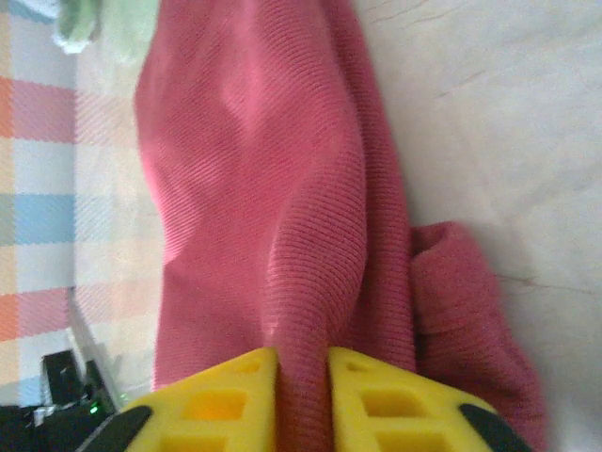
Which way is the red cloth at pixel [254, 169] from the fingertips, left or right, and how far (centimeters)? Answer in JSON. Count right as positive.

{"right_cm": -1.9}

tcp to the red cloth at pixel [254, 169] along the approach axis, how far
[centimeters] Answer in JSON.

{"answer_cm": 7.6}

